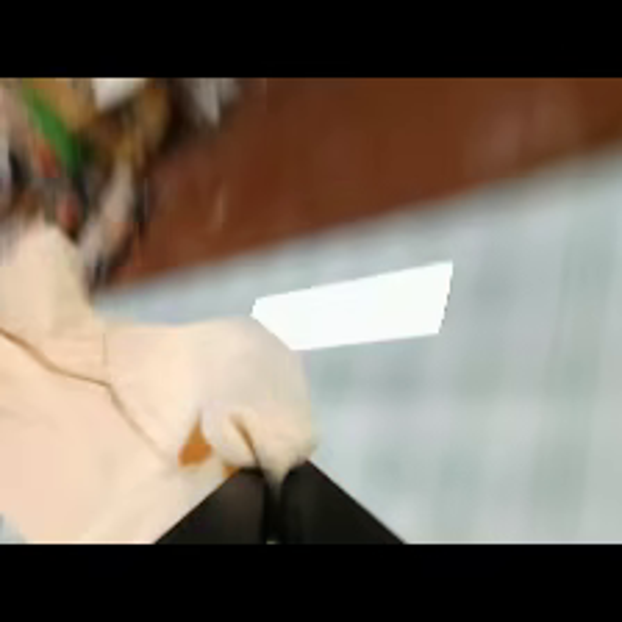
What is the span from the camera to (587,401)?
46.4cm

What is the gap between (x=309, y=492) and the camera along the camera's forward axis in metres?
0.160

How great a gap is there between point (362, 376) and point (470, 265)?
0.467 ft

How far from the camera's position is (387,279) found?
64.3cm

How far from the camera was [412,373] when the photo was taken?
57.4cm

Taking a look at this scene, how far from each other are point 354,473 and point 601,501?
20.1cm

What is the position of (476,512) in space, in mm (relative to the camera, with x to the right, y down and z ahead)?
(157, 127, 485)

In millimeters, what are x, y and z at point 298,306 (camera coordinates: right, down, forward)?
(32, -43, 713)

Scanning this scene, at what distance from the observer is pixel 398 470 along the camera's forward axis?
0.542 meters

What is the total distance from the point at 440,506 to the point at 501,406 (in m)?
0.093

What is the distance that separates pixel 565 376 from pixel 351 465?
0.195m

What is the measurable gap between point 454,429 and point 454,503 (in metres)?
0.062

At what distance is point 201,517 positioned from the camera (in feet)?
0.470

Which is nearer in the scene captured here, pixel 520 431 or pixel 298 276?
pixel 520 431

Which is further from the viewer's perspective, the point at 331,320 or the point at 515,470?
the point at 331,320

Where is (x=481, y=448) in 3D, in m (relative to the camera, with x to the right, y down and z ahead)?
(0.167, 0.081, 0.503)

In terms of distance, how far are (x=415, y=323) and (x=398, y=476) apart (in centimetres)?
14.5

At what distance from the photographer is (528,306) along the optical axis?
52.3 centimetres

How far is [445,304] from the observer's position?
0.581m

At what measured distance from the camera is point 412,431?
0.548 metres

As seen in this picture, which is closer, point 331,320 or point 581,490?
point 581,490
